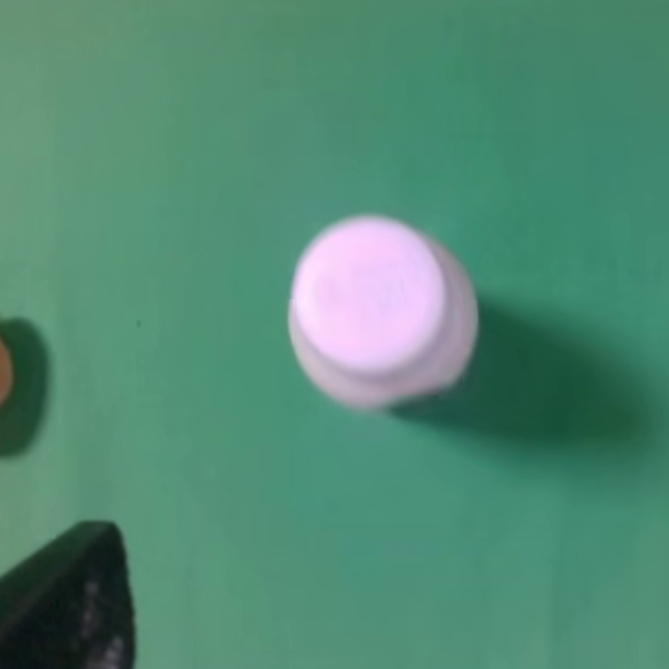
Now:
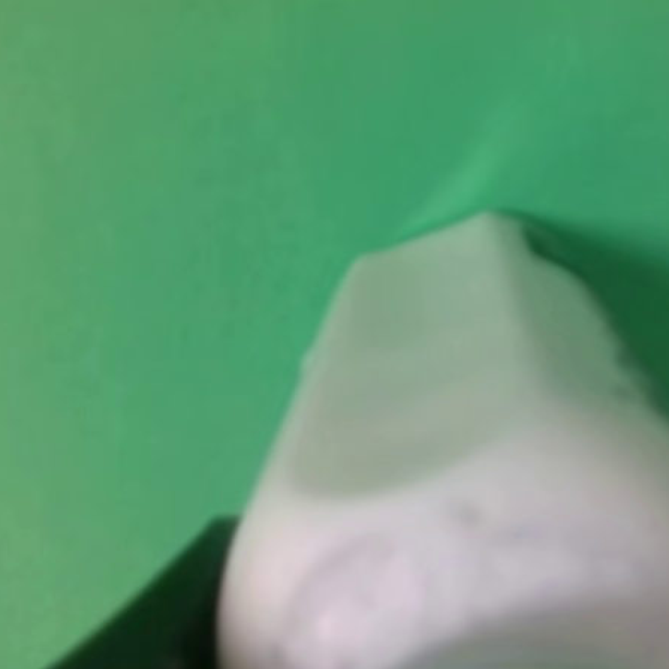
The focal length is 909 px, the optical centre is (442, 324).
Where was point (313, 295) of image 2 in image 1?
hidden
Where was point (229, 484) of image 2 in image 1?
[257, 424]
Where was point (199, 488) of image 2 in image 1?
[240, 426]
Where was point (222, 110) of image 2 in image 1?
[283, 227]
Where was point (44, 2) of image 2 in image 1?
[209, 175]
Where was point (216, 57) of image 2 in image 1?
[284, 203]
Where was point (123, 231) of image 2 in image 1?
[225, 281]
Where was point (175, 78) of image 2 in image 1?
[263, 211]
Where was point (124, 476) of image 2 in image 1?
[200, 416]
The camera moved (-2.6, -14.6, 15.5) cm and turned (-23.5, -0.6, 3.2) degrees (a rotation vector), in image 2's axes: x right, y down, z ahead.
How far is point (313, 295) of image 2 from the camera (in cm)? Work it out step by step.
In image 1: hidden, so can't triangulate
Depth by eye ≈ 19.6 cm
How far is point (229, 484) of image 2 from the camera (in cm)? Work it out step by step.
In image 1: (257, 424)
Lens distortion: small
Without the rotation = (257, 424) rotated by (23.5, 0.6, -3.2) degrees = (255, 53)
Shift in y = 53 − 484 = -431 px
Pixels from centre = 53 − 324 = -271 px
Depth = (focal length × move down − pixels from centre × move ahead) / shift = (909 × (-14.6) − (-271) × 15.5) / (-431) = (-13271.4 − (-4200.5)) / (-431) = -9070.9 / (-431) = 21.0 cm
